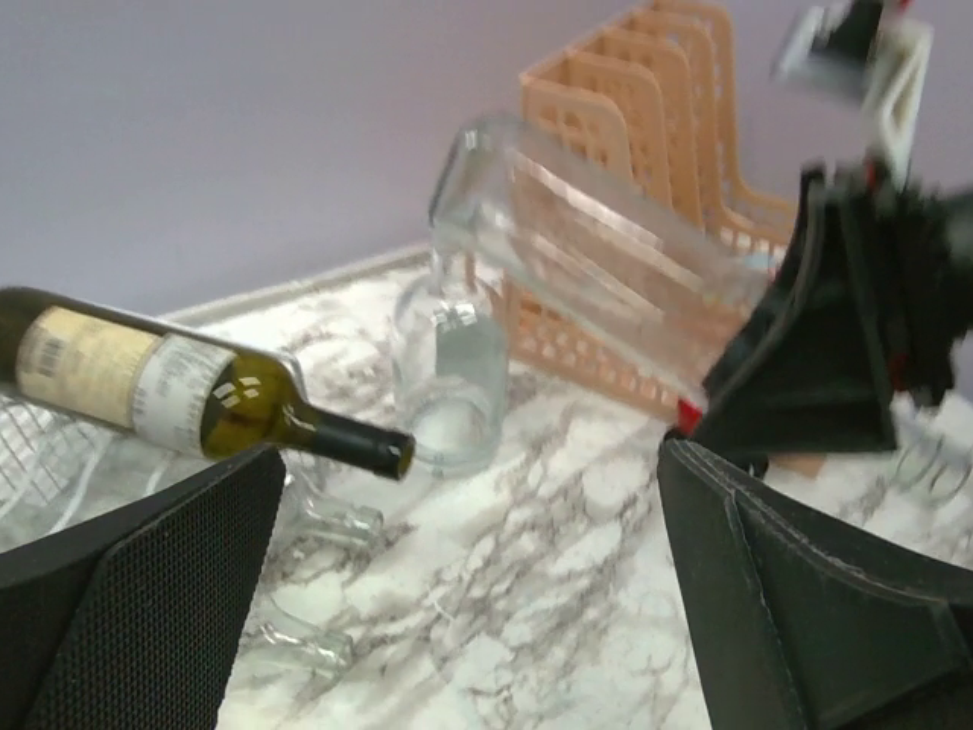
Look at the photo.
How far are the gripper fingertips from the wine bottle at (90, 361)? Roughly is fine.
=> 34 centimetres
